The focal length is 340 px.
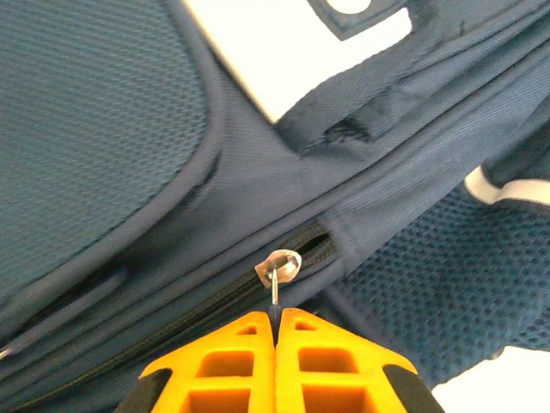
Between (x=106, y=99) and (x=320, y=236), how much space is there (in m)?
0.069

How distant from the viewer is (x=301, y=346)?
0.071 metres

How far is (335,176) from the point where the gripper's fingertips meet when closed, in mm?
48

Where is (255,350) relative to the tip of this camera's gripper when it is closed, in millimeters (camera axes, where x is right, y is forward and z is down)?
(-5, -23, -5)

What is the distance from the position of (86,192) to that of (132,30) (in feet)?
0.145

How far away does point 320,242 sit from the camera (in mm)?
102

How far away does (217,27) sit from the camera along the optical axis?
98 mm

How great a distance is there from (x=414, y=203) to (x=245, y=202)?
0.057 meters

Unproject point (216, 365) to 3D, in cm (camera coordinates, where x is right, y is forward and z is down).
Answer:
(-1.2, 7.3, 3.4)

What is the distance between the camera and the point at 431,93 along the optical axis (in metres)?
0.102

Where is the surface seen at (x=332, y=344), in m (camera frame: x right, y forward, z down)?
(0.013, 0.072, 0.029)

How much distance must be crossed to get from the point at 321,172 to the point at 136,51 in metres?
0.060

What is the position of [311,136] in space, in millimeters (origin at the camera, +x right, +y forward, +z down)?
(11, 96, -20)

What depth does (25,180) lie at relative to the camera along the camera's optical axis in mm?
80

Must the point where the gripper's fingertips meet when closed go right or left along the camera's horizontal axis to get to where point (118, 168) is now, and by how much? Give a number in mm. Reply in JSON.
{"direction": "left", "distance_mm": 39}

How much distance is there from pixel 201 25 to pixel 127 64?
26mm

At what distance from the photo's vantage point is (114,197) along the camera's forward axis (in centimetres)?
8.0

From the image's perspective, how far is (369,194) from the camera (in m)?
0.105

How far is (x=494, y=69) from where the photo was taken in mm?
110

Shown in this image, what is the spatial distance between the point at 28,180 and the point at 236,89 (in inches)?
2.32

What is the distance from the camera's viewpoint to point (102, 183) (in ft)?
0.264
